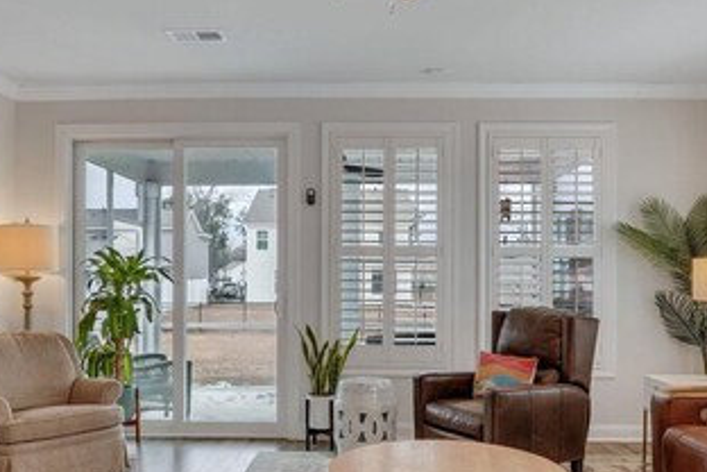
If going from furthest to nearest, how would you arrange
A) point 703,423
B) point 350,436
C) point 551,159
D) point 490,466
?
point 551,159 → point 350,436 → point 703,423 → point 490,466

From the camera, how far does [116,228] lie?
5.28 metres

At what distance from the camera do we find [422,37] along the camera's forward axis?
13.5 feet

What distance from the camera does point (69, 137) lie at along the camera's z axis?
5.20 metres

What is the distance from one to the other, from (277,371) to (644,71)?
3.40 metres

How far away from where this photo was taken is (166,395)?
5.15 m

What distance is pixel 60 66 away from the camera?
4.72 m

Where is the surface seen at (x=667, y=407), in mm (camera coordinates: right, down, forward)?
(1636, 895, 3434)

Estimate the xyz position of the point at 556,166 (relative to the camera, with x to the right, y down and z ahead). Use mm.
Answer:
(1518, -507, 5056)

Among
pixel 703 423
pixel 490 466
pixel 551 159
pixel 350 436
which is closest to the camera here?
pixel 490 466

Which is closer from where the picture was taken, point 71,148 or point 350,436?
point 350,436

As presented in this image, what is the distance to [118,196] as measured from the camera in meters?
5.32

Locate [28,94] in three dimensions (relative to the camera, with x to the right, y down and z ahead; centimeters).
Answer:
(-245, -105, 520)

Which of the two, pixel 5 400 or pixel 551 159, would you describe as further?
pixel 551 159

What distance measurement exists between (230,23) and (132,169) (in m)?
1.87

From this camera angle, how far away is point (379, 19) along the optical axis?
3832 mm

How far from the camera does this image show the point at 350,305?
5056mm

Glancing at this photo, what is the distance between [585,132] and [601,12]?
1.45 meters

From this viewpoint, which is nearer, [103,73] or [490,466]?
[490,466]

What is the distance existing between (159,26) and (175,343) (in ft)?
7.75

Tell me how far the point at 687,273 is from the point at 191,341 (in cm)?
369

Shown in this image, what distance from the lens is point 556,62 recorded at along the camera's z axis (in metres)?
4.55

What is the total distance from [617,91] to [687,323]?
176 cm
